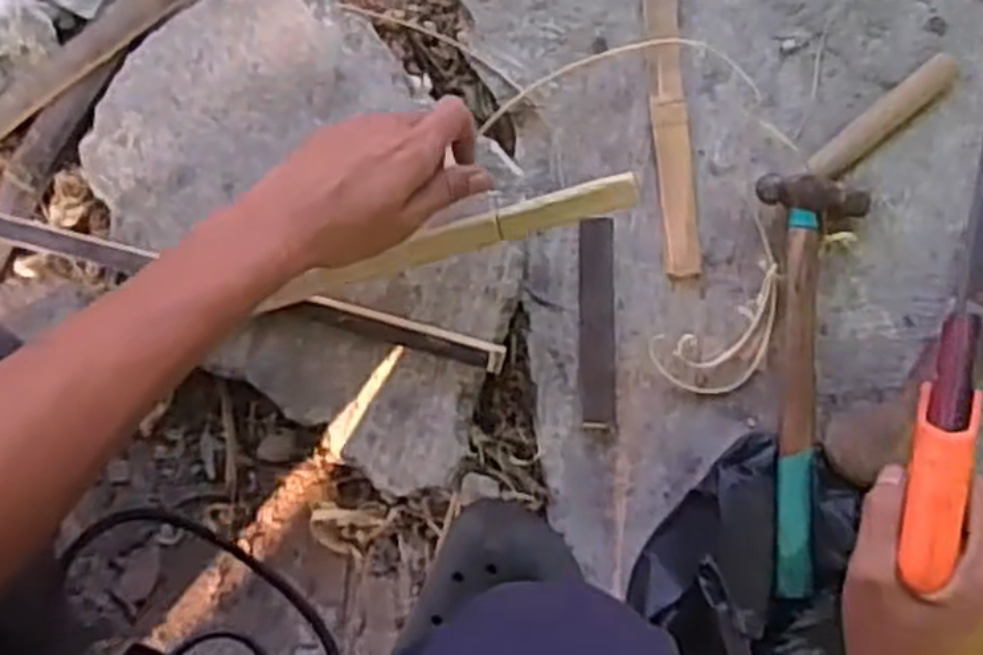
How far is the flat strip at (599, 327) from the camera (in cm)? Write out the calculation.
Edge pixels: (597, 220), (597, 432)
Actual span across the view ≈ 15.0 cm
Apparent span = 432 - 220 = 212 px
Focal length ≈ 990 px
Distance = focal length × actual span / apparent span = 990 × 15.0 / 212 = 70.0 cm
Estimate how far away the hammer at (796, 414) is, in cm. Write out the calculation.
Edge pixels: (790, 177), (809, 599)
Actual span across the view ≈ 29.1 cm
Apparent span = √((809 - 790)² + (599 - 177)²) = 422 px
Distance = focal length × actual span / apparent span = 990 × 29.1 / 422 = 68.3 cm
